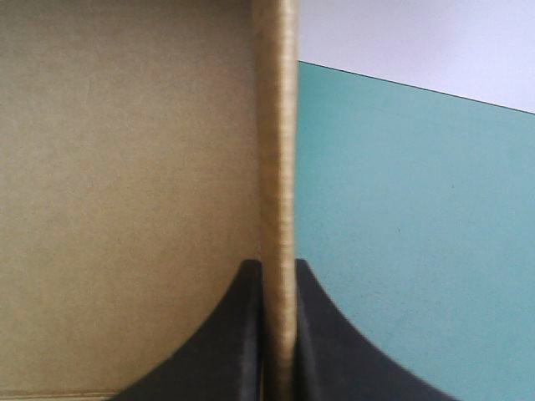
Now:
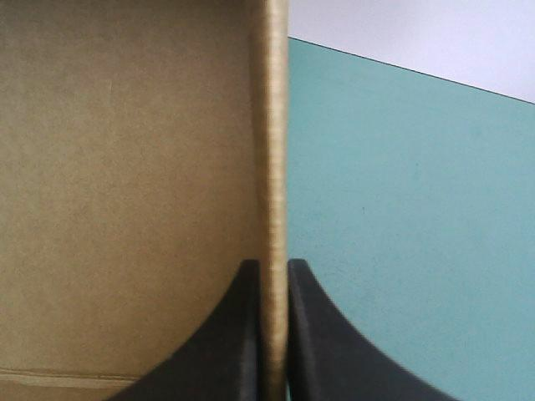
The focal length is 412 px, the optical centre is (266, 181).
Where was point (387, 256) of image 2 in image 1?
[423, 278]
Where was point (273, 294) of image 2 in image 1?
moved
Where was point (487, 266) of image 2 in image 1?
[528, 288]
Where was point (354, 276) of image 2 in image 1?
[390, 298]
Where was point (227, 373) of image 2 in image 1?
on the gripper
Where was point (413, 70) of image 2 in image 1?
[443, 93]
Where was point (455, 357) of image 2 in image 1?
[497, 382]
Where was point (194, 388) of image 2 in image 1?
on the gripper
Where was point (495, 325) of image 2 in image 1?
out of view
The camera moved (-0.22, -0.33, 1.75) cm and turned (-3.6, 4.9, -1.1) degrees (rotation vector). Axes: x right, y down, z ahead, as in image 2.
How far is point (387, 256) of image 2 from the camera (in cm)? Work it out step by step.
In image 1: (423, 278)
Lens distortion: small
Corrected for the turn = (423, 278) rotated by (3.6, -4.9, 1.1) degrees = (381, 251)
Shift in x = 381 - 387 = -6 px, too small to triangulate
Estimated depth ≈ 43.1 cm
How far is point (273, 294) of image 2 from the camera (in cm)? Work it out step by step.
In image 1: it moved, so can't triangulate
Estimated depth ≈ 9.3 cm
